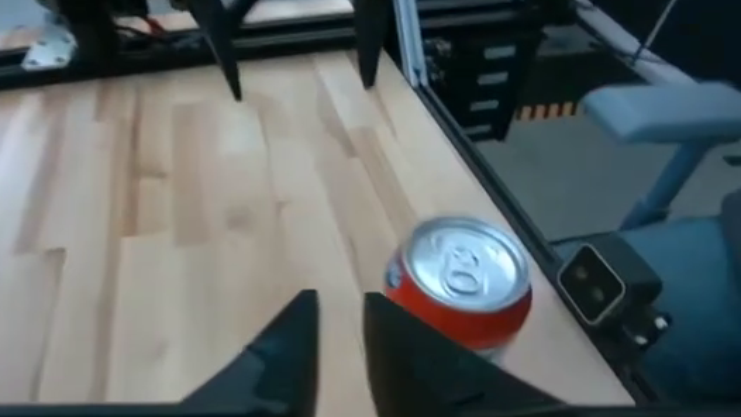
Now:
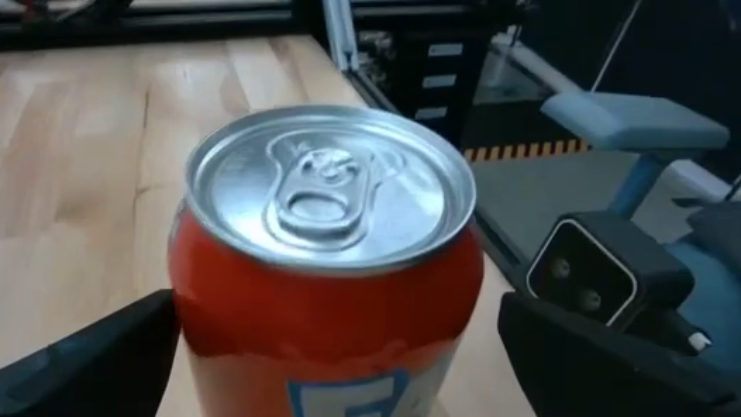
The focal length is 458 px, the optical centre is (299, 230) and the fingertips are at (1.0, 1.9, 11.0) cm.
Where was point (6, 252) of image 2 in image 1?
[202, 254]
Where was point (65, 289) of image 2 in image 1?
[250, 281]
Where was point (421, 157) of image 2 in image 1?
[505, 247]
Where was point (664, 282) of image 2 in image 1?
[642, 289]
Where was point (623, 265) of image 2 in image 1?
[618, 276]
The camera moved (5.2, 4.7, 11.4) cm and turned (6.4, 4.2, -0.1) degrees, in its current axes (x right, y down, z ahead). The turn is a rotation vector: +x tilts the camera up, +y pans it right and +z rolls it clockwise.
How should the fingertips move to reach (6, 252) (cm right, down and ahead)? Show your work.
Same point in image 1: (202, 254)
Lens distortion: small
Without the rotation = (202, 254) rotated by (-6.4, -4.2, 0.1) degrees = (165, 307)
Parallax in x = 165 - 6 = 159 px
Pixels from centre = 165 - 299 = -134 px
Depth = (focal length * move right - pixels from centre * move ahead) / parallax = (458 * 5.2 - (-134) * 11.4) / 159 = (2381.6 - (-1527.6)) / 159 = 3909.2 / 159 = 24.6 cm
Right of the camera ~ -16.0 cm
Down from the camera ~ 1.2 cm
Offset = (right, down, depth) - fingertips = (-16.0, 1.2, 24.6) - (1.0, 1.9, 11.0) = (-17.0, -0.7, 13.6) cm
Is that point where the fingertips would close? no
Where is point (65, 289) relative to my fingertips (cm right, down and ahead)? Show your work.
Same point in image 1: (250, 281)
Lens distortion: small
Without the rotation = (250, 281) rotated by (-6.4, -4.2, 0.1) degrees = (214, 334)
Parallax in x = 214 - 65 = 149 px
Pixels from centre = 214 - 299 = -85 px
Depth = (focal length * move right - pixels from centre * move ahead) / parallax = (458 * 5.2 - (-85) * 11.4) / 149 = (2381.6 - (-969)) / 149 = 3350.6 / 149 = 22.5 cm
Right of the camera = (x - centre x) * depth / focal length = (65 - 299) * 22.5 / 458 = -11.5 cm
Down from the camera = (y - centre y) * depth / focal length = (289 - 230) * 22.5 / 458 = 2.9 cm
Offset = (right, down, depth) - fingertips = (-11.5, 2.9, 22.5) - (1.0, 1.9, 11.0) = (-12.5, 1.0, 11.5) cm
Is that point where the fingertips would close? no
